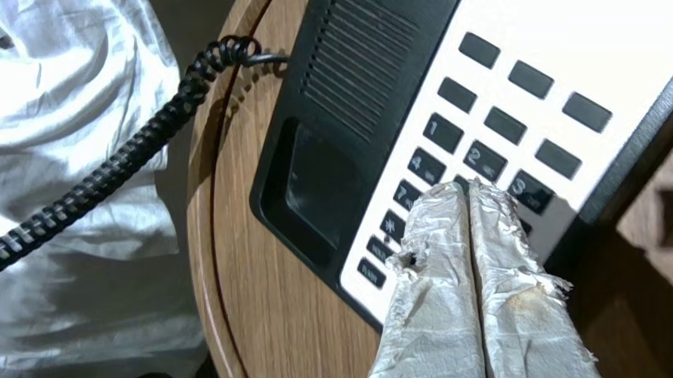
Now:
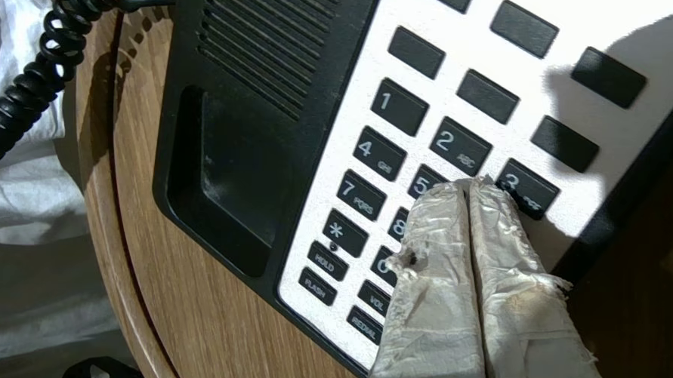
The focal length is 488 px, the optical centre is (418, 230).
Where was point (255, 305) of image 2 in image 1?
[315, 301]
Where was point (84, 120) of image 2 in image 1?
[197, 148]
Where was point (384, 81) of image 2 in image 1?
[433, 114]
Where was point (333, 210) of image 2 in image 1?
[389, 211]
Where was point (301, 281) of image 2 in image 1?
[359, 269]
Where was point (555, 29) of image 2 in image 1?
[551, 80]
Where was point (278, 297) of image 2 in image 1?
[339, 284]
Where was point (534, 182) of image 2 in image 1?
[536, 186]
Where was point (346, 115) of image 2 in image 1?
[404, 138]
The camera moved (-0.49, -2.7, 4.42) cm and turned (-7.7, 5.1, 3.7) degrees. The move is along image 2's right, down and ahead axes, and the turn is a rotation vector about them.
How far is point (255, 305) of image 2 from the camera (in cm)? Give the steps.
Same point in image 1: (315, 301)
Lens distortion: small
Corrected for the turn = (315, 301) rotated by (7.7, -5.1, -3.7) degrees = (273, 244)
Shift in y = 244 - 305 = -61 px
Pixels from centre = 244 - 230 = 14 px
Depth = (focal length × move down - pixels from centre × move ahead) / shift = (488 × (-2.7) - 14 × 4.42) / (-61) = (-1317.6 - 61.88) / (-61) = -1379.48 / (-61) = 22.6 cm
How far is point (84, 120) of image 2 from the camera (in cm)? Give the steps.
Same point in image 1: (197, 148)
Lens distortion: small
Corrected for the turn = (197, 148) rotated by (7.7, -5.1, -3.7) degrees = (127, 90)
Shift in x = 127 - 84 = 43 px
Pixels from centre = 127 - 418 = -291 px
Depth = (focal length × move right - pixels from centre × move ahead) / shift = (488 × (-0.49) - (-291) × 4.42) / 43 = (-239.12 - (-1286.22)) / 43 = 1047.1 / 43 = 24.4 cm
